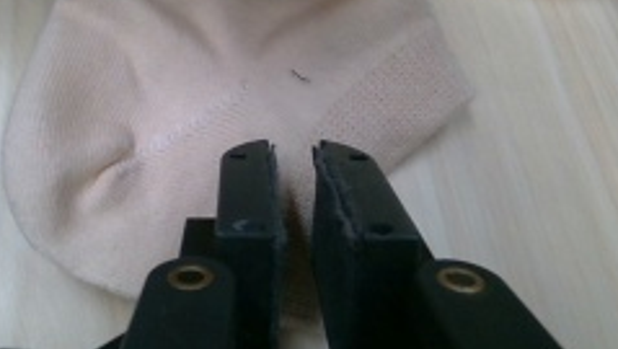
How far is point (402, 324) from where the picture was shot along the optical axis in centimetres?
7.3

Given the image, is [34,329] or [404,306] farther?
[34,329]

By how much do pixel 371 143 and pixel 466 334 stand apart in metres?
0.052

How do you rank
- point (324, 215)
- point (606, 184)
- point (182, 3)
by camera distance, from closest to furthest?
point (324, 215) → point (182, 3) → point (606, 184)

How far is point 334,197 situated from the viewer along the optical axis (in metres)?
0.082

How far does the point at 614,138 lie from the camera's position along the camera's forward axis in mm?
140

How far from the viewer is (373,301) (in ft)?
0.237

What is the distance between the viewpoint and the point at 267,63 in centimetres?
11.0

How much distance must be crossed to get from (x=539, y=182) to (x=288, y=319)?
0.229 ft

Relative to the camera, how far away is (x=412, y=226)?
7.4 centimetres

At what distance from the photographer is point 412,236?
0.072 metres

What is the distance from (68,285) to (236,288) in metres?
0.036

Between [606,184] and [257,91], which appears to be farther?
[606,184]

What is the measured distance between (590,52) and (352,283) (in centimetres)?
10.9

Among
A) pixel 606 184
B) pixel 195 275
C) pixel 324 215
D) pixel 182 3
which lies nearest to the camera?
pixel 195 275

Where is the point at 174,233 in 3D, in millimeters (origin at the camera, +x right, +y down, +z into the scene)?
(-22, 10, 92)

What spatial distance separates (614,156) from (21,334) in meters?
0.132

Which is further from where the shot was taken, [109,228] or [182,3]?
[182,3]

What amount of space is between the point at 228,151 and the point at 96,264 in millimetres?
28

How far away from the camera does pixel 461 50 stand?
0.460 feet

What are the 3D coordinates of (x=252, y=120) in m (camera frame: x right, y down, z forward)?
(-0.011, -0.010, 0.102)

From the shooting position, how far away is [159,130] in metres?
0.098

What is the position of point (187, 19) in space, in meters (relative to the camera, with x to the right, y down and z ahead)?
(-0.025, -0.031, 0.110)
